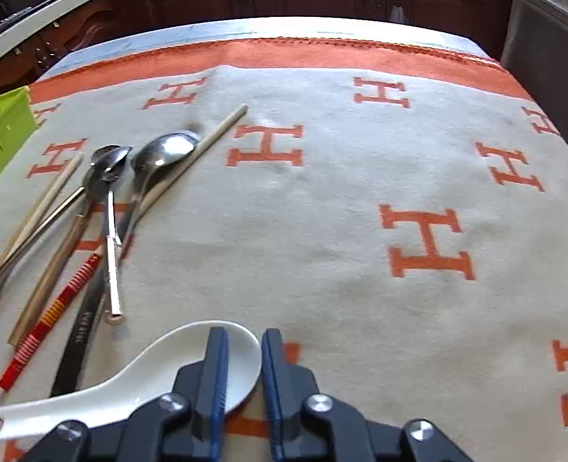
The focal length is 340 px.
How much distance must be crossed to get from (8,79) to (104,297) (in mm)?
577

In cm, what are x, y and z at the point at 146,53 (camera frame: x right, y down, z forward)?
(-15.9, -21.9, 33.8)

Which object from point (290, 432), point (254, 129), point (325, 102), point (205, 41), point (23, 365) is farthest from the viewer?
point (205, 41)

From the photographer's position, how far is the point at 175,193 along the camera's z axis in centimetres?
18.4

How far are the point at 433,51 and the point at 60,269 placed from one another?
40.8 centimetres

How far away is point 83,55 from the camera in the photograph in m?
0.409

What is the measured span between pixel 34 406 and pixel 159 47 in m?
0.420

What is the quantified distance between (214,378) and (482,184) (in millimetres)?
190

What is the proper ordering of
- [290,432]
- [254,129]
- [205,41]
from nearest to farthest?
[290,432] → [254,129] → [205,41]

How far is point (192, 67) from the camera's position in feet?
0.967

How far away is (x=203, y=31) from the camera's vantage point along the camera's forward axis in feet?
1.276

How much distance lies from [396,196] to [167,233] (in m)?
0.125

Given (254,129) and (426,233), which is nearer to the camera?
(426,233)

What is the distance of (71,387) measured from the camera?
0.111m

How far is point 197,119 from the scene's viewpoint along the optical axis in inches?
9.13

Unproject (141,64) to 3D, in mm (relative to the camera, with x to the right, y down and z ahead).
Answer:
(-156, -194, 322)

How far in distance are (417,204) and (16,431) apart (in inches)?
8.79

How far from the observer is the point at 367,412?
109 mm

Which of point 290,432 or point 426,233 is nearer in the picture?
point 290,432

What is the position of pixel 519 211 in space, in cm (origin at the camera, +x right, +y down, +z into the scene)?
(14.7, -1.4, 16.9)

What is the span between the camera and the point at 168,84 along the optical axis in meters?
0.276

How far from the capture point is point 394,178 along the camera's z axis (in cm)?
18.6
